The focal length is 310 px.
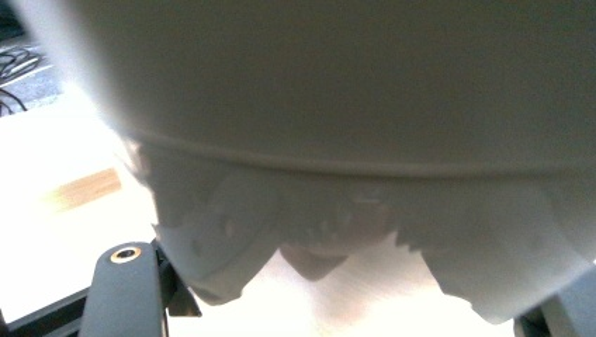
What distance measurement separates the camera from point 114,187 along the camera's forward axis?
32.4 centimetres

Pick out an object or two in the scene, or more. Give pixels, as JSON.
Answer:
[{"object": "white roll", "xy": [338, 106]}]

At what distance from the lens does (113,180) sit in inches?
13.00

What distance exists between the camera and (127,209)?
1.007 feet

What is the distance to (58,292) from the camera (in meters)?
0.250
